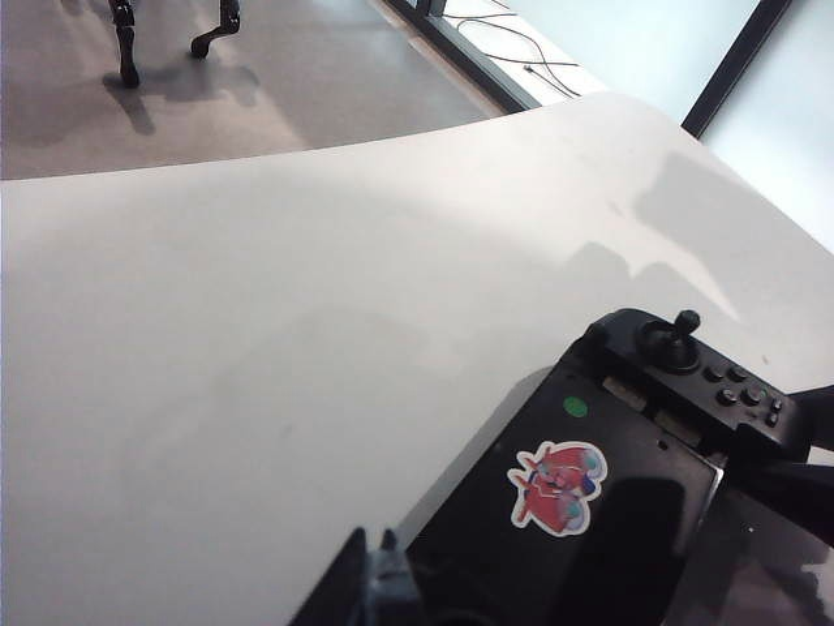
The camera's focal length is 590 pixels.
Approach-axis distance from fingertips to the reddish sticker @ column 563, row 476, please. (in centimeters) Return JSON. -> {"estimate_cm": 11}
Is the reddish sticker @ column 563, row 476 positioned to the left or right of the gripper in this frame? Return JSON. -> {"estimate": "right"}
